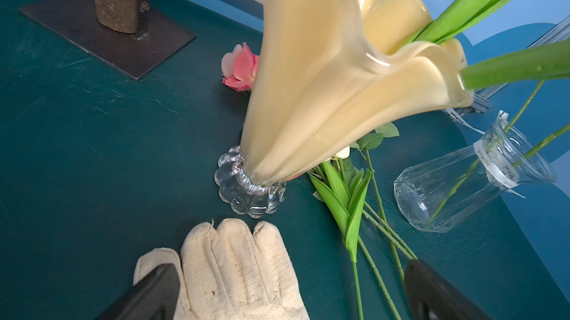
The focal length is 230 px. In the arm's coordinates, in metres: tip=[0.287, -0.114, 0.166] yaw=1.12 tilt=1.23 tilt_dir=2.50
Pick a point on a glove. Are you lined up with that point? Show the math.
Glove: pixel (238, 279)
Spot straight below the gripper: (211, 304)
Error right in the image ≈ 0.019 m
Error up in the image ≈ 0.019 m
Image right, in the arm's axes = (cos(yaw), sin(yaw)) = (cos(1.12), sin(1.12)) = (0.436, 0.900)
Image up, in the arm's axes = (-sin(yaw), cos(yaw)) = (-0.900, 0.436)
Move = error right * image right + error up * image up = 0.019 * (0.436, 0.900) + 0.019 * (-0.900, 0.436) = (-0.009, 0.025) m
New position = tip + move = (0.287, -0.114) + (-0.009, 0.025) = (0.278, -0.089) m
Distance to move = sqrt((-0.009)^2 + 0.025^2) = 0.027 m
Lined up (within 0.02 m)? 0.027 >= 0.02, so no
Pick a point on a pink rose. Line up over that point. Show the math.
Pink rose: pixel (238, 62)
Spot straight below the gripper: (211, 304)
Error right in the image ≈ -0.029 m, ignoring height (the point only appears right of the landing spot because of the viewpoint)
Error up in the image ≈ 0.255 m
Image right, in the arm's axes = (cos(yaw), sin(yaw)) = (cos(1.12), sin(1.12)) = (0.436, 0.900)
Image up, in the arm's axes = (-sin(yaw), cos(yaw)) = (-0.900, 0.436)
Move = error right * image right + error up * image up = -0.029 * (0.436, 0.900) + 0.255 * (-0.900, 0.436) = (-0.242, 0.085) m
New position = tip + move = (0.287, -0.114) + (-0.242, 0.085) = (0.045, -0.029) m
Distance to move = sqrt((-0.242)^2 + 0.085^2) = 0.256 m
Already lined up (within 0.02 m)? 0.256 >= 0.02, so no
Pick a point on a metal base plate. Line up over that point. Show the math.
Metal base plate: pixel (66, 14)
Spot straight below the gripper: (211, 304)
Error right in the image ≈ -0.231 m
Error up in the image ≈ 0.259 m
Image right, in the arm's axes = (cos(yaw), sin(yaw)) = (cos(1.12), sin(1.12)) = (0.436, 0.900)
Image up, in the arm's axes = (-sin(yaw), cos(yaw)) = (-0.900, 0.436)
Move = error right * image right + error up * image up = -0.231 * (0.436, 0.900) + 0.259 * (-0.900, 0.436) = (-0.334, -0.095) m
New position = tip + move = (0.287, -0.114) + (-0.334, -0.095) = (-0.047, -0.209) m
Distance to move = sqrt((-0.334)^2 + (-0.095)^2) = 0.347 m
Already lined up (within 0.02 m)? 0.347 >= 0.02, so no
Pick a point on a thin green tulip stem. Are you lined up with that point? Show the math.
Thin green tulip stem: pixel (386, 293)
Spot straight below the gripper: (211, 304)
Error right in the image ≈ 0.206 m
Error up in the image ≈ 0.021 m
Image right, in the arm's axes = (cos(yaw), sin(yaw)) = (cos(1.12), sin(1.12)) = (0.436, 0.900)
Image up, in the arm's axes = (-sin(yaw), cos(yaw)) = (-0.900, 0.436)
Move = error right * image right + error up * image up = 0.206 * (0.436, 0.900) + 0.021 * (-0.900, 0.436) = (0.071, 0.195) m
New position = tip + move = (0.287, -0.114) + (0.071, 0.195) = (0.358, 0.081) m
Distance to move = sqrt(0.071^2 + 0.195^2) = 0.208 m
Lined up (within 0.02 m)? 0.208 >= 0.02, so no
